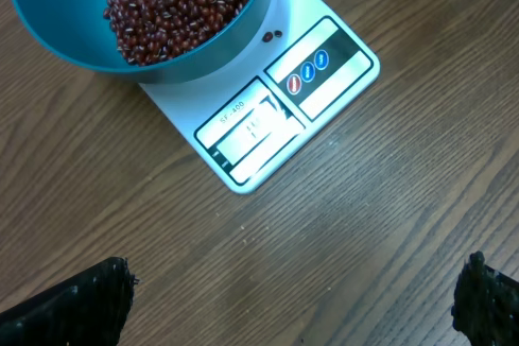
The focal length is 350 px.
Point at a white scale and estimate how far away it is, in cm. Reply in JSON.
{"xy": [249, 111], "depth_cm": 26.5}
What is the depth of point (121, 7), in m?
0.26
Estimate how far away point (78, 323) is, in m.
0.07
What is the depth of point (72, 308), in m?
0.07
